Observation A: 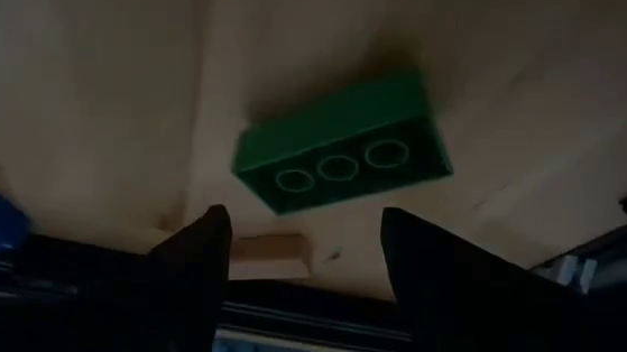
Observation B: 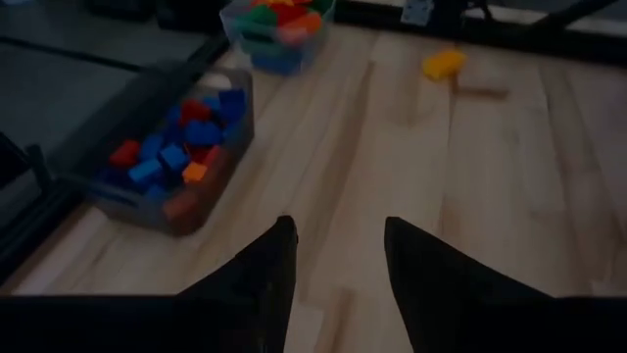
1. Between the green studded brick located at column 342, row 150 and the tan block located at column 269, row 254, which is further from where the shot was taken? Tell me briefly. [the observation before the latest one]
The tan block is the more distant one.
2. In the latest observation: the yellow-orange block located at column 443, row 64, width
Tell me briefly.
Somewhere near 41 mm.
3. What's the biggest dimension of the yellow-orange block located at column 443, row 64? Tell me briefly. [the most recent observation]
Roughly 75 mm at its longest.
